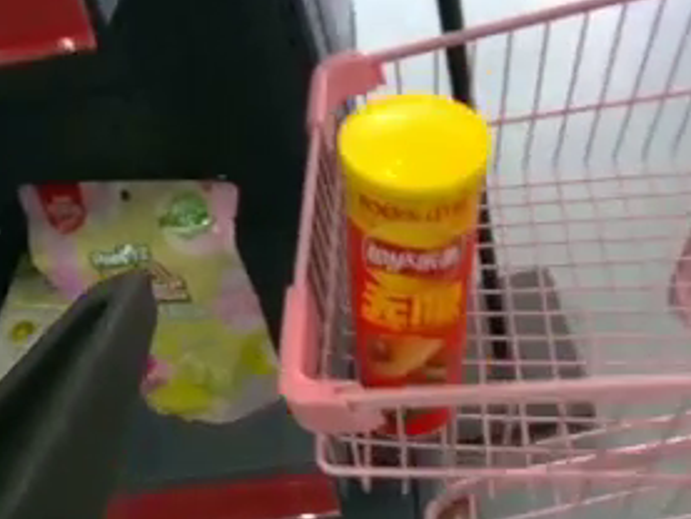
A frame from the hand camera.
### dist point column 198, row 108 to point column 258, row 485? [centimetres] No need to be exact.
Just about 33 centimetres.

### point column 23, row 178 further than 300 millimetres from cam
Yes.

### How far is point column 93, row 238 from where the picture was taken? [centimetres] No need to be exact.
I'd estimate 60 centimetres.

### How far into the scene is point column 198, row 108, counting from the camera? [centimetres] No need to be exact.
74 centimetres from the camera.

